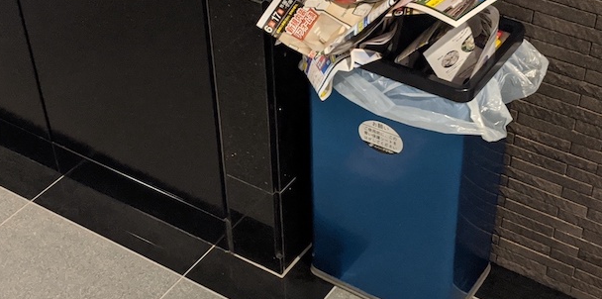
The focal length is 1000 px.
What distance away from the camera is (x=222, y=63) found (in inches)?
79.8

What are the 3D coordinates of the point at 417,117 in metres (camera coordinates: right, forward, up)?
(0.21, 1.83, 0.06)

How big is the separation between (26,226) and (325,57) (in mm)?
1017

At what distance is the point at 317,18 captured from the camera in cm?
182

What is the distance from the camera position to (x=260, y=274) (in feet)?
7.61

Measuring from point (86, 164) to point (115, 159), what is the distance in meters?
0.11

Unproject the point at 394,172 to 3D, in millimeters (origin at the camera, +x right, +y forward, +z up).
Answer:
(185, 1965, -46)

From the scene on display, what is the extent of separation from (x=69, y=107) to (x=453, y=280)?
1014 mm

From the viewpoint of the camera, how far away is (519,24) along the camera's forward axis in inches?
74.8

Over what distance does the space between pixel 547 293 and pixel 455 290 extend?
257mm

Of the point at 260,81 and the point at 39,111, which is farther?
the point at 39,111

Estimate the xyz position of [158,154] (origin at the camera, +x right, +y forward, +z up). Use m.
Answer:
(-0.33, 2.35, -0.01)

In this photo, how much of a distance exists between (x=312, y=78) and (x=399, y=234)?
414 millimetres

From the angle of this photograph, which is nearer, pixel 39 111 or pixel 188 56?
pixel 188 56

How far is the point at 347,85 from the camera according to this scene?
1.88m

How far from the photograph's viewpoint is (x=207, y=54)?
206 cm

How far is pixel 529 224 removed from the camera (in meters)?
2.20

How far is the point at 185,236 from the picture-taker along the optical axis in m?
2.42

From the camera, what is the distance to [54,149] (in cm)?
256

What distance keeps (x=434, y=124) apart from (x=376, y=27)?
20cm
